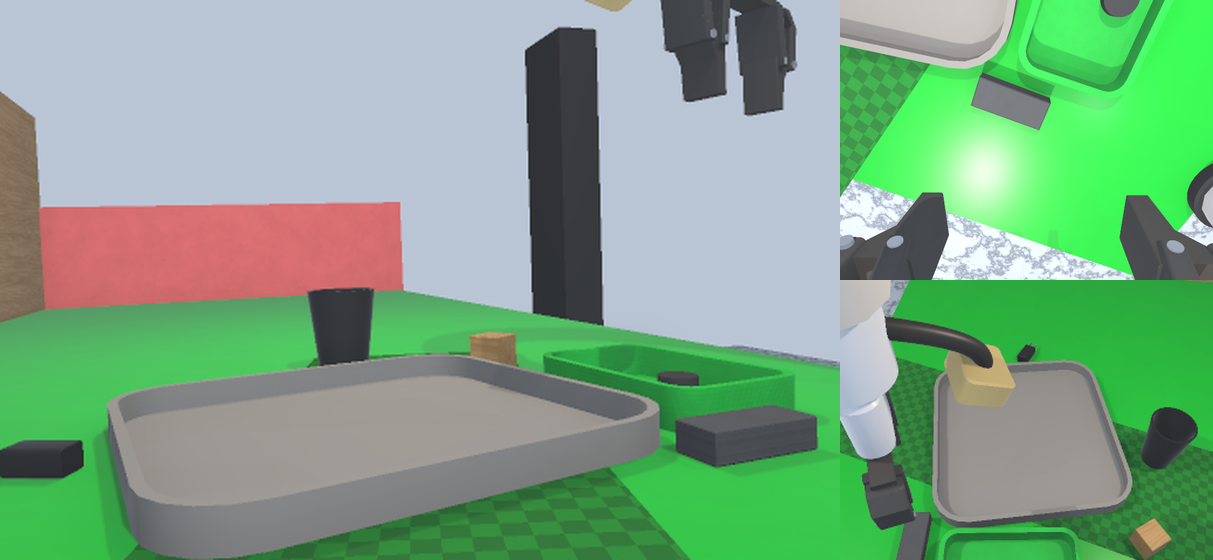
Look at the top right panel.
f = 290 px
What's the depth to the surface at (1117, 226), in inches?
Roughly 15.0 in.
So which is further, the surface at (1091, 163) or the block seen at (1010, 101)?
The surface at (1091, 163).
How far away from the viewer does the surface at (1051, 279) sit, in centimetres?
Roughly 164.6 cm.
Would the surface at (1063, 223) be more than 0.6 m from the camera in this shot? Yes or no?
No.
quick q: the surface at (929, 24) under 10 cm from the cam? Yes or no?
No.
